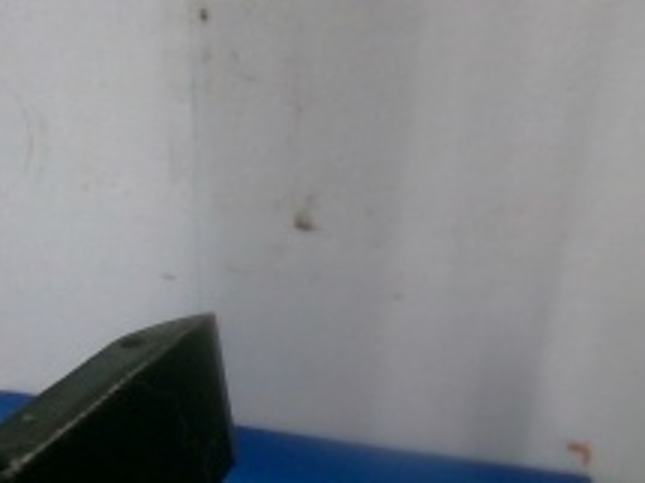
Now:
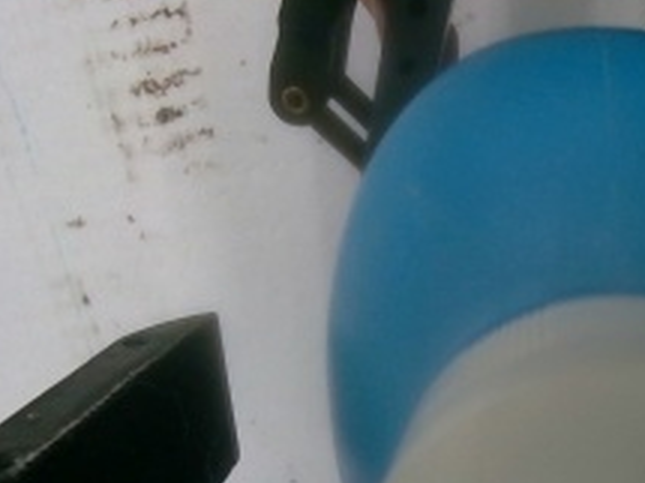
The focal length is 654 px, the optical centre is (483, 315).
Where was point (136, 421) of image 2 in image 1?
on the gripper
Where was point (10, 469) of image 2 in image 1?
on the gripper
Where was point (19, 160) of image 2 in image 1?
out of view
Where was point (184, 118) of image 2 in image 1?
out of view
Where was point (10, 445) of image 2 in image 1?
on the gripper
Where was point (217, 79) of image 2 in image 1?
out of view
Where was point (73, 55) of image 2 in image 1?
out of view
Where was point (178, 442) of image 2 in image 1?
on the gripper
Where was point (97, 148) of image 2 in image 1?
out of view
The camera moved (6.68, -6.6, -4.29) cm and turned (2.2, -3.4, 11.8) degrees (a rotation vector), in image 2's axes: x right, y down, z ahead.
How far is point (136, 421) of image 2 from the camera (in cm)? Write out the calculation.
Match in image 1: it moves with the camera, so can't triangulate
Depth by eye ≈ 7.5 cm
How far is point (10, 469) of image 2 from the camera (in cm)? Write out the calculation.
Match in image 1: it moves with the camera, so can't triangulate
Depth by eye ≈ 5.8 cm
